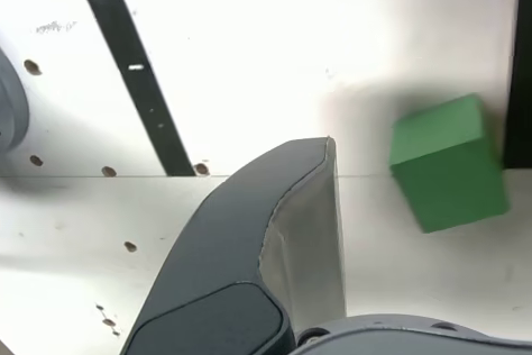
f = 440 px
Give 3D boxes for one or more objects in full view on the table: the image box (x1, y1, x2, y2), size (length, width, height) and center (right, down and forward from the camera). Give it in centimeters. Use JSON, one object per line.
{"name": "green cube", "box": [389, 94, 510, 233], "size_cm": [4.0, 3.9, 4.2], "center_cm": [8.2, -0.9, 18.5]}

